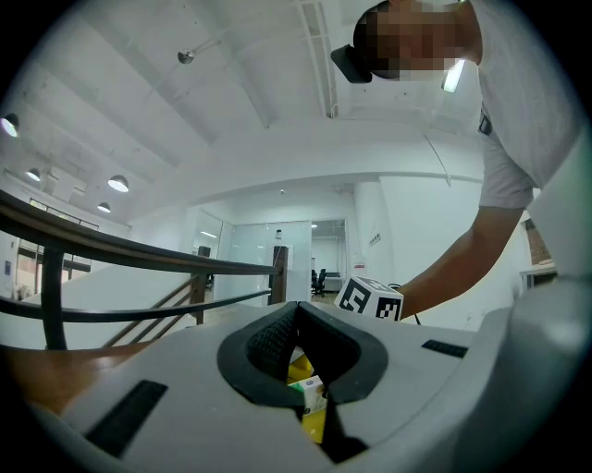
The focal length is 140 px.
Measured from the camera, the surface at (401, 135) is 1.76 m away.
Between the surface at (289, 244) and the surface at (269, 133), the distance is 2.92 m.
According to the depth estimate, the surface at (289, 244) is 4.15 m from the camera.
